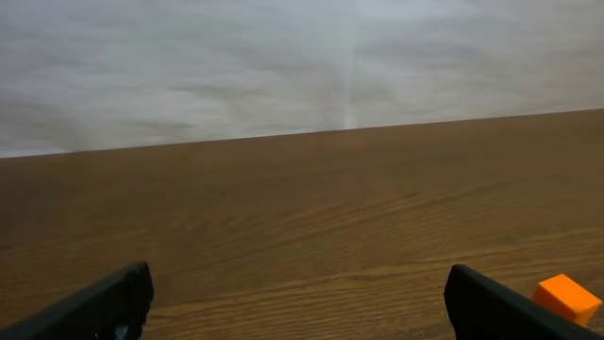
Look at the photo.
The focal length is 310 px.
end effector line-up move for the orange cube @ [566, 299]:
right 188 millimeters, then down 104 millimeters
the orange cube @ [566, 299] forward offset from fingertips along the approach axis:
94 millimeters
